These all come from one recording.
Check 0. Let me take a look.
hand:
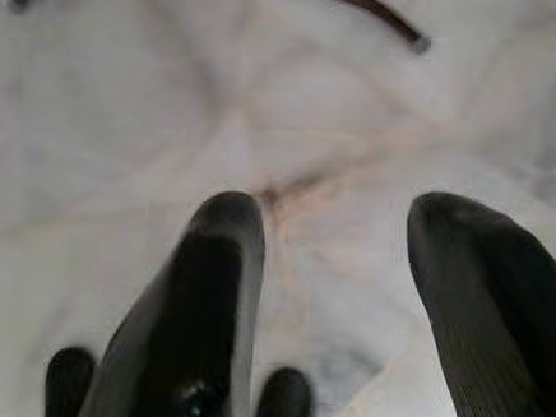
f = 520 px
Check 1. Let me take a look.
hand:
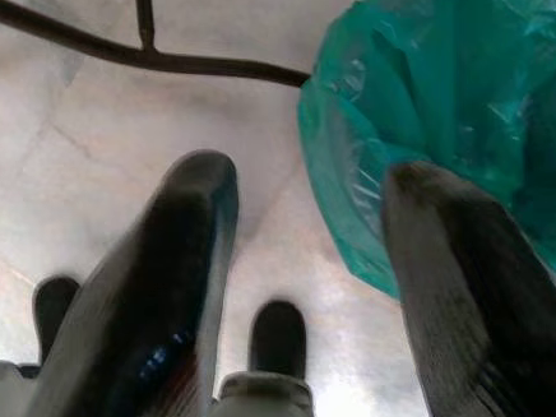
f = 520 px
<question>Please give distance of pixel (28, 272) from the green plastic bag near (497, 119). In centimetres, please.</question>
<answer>About 59.6 centimetres.</answer>
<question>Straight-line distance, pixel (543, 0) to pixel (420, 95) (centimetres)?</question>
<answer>The distance is about 11.6 centimetres.</answer>
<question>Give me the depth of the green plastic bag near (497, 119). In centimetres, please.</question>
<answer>Roughly 53.8 centimetres.</answer>
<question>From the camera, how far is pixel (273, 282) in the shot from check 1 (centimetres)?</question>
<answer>That's 65.8 centimetres.</answer>
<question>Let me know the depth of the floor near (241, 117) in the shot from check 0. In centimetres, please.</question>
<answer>Its depth is about 74.8 centimetres.</answer>
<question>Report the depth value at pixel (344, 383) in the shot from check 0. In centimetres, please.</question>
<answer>Close to 64.6 centimetres.</answer>
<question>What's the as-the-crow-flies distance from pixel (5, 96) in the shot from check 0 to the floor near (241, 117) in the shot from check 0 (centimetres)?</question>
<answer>Just about 38.8 centimetres.</answer>
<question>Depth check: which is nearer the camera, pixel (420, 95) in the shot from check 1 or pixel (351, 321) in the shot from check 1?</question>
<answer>Pixel (420, 95) in the shot from check 1, I think.</answer>
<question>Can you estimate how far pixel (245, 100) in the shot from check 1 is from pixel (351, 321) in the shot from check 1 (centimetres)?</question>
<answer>That's roughly 31.5 centimetres.</answer>
